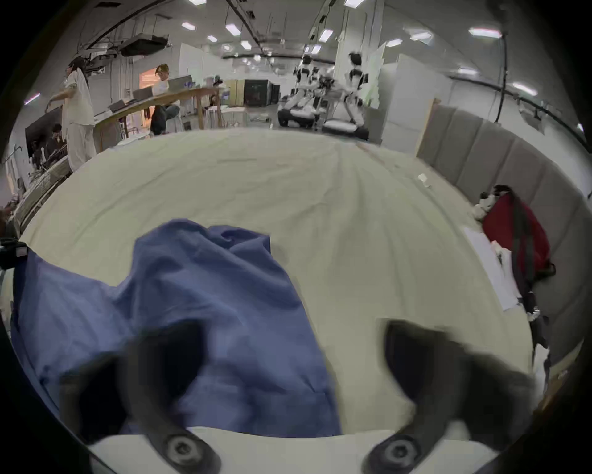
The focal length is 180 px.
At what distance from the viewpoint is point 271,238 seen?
20.7cm

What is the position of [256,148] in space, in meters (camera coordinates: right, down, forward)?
(-0.112, -0.250, 0.448)

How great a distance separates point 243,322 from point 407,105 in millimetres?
3134

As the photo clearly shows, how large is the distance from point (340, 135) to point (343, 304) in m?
2.631

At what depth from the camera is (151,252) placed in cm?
18.8

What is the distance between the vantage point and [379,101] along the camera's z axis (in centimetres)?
218.0

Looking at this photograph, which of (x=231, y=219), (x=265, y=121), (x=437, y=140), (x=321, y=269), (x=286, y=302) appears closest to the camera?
(x=286, y=302)

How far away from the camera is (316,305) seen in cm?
15.3

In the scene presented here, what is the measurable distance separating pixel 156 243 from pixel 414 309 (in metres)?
0.343

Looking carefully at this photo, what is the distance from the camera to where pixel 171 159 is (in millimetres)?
371

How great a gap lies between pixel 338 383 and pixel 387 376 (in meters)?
0.045

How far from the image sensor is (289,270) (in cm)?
17.8

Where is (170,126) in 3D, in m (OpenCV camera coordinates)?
(-1.750, -1.541, 1.722)

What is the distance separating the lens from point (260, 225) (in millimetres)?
222

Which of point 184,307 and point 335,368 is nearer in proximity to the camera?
point 335,368

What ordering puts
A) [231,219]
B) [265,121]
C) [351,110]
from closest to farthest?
1. [231,219]
2. [351,110]
3. [265,121]

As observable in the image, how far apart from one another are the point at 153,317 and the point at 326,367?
191 millimetres

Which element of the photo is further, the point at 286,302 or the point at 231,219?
the point at 231,219

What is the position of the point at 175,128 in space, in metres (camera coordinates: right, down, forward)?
(-1.749, -1.573, 1.833)

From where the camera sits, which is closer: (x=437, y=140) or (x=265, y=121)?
(x=437, y=140)

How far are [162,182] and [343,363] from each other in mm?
417

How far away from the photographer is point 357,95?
1.895m

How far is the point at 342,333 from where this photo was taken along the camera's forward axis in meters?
0.135
